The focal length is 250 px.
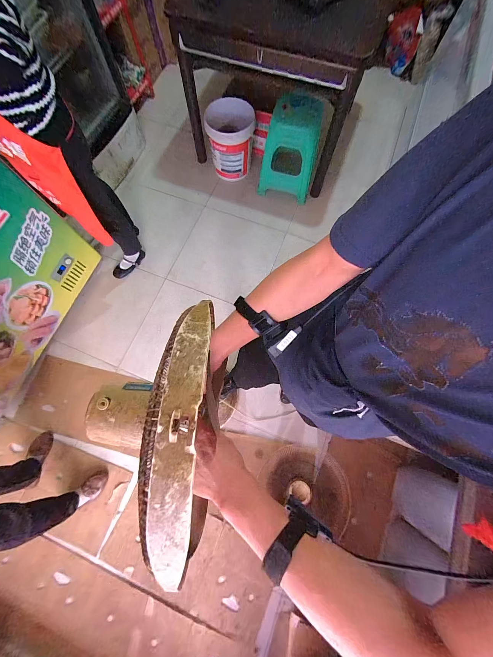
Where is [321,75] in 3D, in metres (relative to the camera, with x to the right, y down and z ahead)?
(0.310, -1.052, 1.009)

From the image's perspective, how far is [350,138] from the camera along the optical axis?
1.458m

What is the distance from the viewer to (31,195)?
100.4 cm

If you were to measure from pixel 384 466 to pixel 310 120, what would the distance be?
169.4cm

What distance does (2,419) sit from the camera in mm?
1252

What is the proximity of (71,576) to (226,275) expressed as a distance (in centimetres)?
161.0

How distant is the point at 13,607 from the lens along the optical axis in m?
1.103

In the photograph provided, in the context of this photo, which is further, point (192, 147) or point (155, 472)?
point (192, 147)

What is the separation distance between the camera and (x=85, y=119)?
1362 mm

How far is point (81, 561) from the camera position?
118.1 centimetres

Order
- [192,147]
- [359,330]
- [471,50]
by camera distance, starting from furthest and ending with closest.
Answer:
[192,147] → [471,50] → [359,330]

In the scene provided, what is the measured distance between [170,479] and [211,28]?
5.400 ft

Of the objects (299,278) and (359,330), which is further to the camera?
(299,278)

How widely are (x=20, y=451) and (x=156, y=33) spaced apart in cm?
274.7

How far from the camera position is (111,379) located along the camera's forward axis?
52.90 inches

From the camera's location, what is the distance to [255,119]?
55.05 inches

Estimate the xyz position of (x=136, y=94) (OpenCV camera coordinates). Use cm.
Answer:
(-74.7, -159.2, 164.0)

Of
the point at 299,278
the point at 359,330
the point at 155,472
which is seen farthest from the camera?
the point at 299,278

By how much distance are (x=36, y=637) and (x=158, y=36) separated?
3412 mm

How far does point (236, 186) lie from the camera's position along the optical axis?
168.3cm

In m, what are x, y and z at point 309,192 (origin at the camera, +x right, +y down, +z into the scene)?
(0.422, -0.924, 1.668)

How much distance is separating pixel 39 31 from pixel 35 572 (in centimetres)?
236.5

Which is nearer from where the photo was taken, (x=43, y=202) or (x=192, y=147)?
(x=43, y=202)
